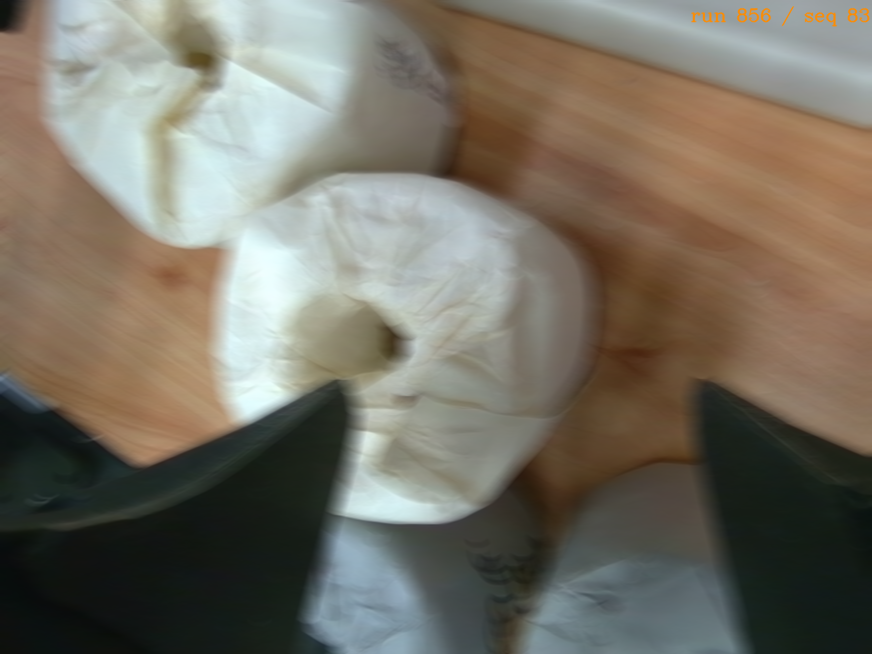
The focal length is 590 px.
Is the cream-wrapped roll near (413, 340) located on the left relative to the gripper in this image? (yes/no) Yes.
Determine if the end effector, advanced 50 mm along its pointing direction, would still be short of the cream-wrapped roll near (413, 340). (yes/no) No.
